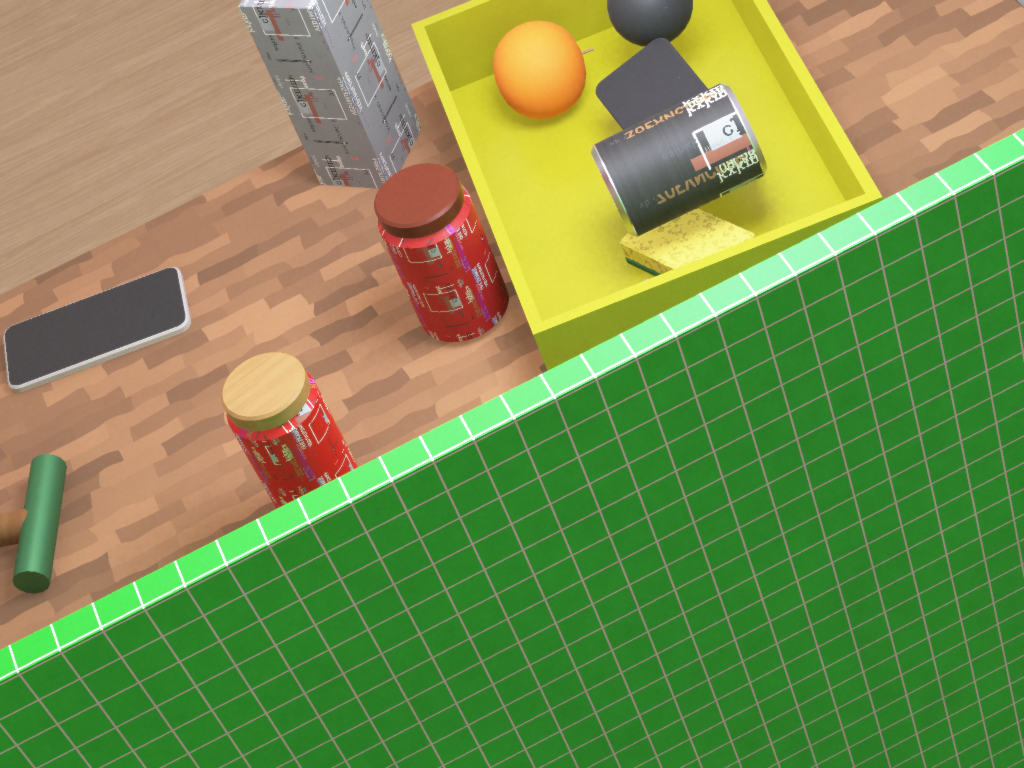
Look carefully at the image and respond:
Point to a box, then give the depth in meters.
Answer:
(337, 86), 1.778 meters

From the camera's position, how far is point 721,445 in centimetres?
128.6

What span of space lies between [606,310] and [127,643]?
51.6 cm

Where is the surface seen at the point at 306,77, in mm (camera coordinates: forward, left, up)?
(1783, 159, 237)

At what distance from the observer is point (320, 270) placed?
181.8 cm

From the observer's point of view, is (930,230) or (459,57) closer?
(930,230)

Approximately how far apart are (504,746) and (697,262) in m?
0.397

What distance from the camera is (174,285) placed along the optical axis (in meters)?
1.840

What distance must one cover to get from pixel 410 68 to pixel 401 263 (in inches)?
63.14

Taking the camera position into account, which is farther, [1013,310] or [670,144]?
[670,144]

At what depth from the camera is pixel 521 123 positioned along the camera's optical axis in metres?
1.862

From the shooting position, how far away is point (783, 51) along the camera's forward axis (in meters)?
1.724

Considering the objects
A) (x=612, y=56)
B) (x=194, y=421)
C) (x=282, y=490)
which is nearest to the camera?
(x=282, y=490)

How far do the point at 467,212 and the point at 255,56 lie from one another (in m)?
1.760

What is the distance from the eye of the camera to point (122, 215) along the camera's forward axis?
3190 mm

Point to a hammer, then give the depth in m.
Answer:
[36,524], 1.684 m

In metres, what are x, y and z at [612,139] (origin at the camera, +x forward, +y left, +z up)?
(1.657, -0.072, 0.176)

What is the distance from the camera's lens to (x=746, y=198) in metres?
1.737

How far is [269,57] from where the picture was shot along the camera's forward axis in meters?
1.779
